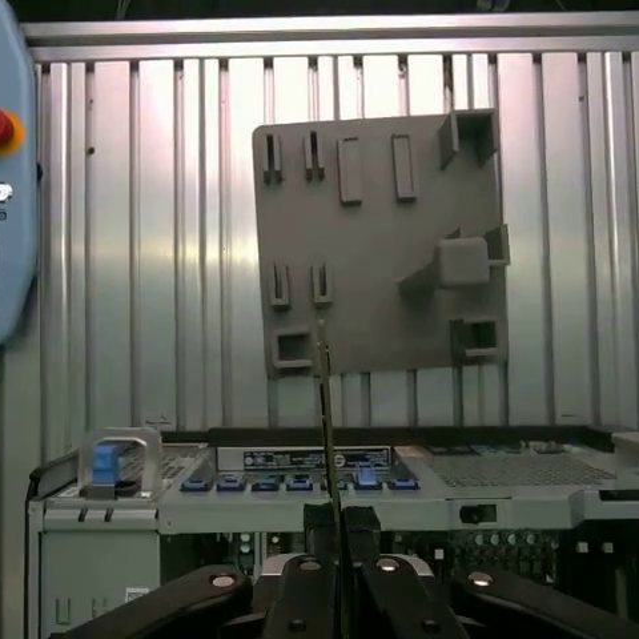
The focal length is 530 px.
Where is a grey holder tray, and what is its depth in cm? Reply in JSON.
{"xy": [384, 233], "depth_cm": 44.9}
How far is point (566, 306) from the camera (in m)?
0.454
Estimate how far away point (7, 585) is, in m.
0.444
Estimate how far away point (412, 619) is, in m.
0.091
